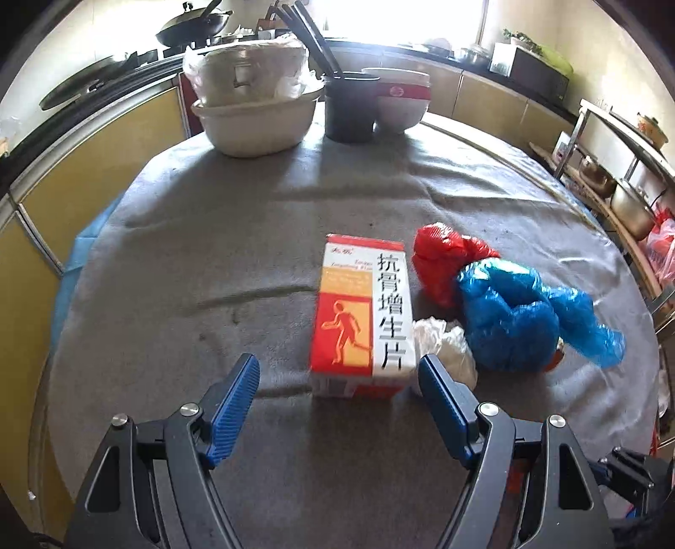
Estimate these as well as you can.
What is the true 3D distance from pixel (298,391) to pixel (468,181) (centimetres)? 32.5 cm.
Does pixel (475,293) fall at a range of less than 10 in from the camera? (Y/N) Y.
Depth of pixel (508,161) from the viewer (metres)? 0.372 m.
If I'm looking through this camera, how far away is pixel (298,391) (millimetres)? 141 mm.
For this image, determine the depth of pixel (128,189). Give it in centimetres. 24.7 cm.
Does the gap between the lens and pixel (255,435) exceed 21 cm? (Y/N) N.
